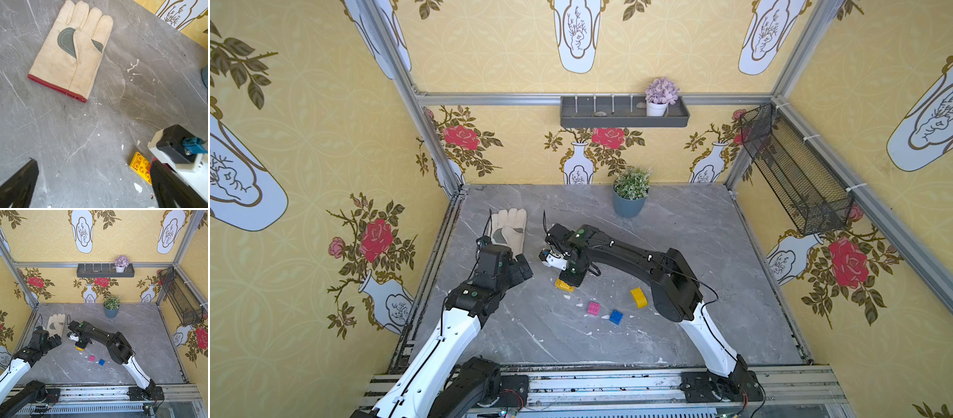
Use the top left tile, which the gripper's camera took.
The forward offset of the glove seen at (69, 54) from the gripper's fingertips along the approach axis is 220 millimeters.
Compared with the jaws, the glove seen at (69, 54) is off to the left.
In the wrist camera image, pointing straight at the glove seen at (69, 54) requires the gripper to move up.
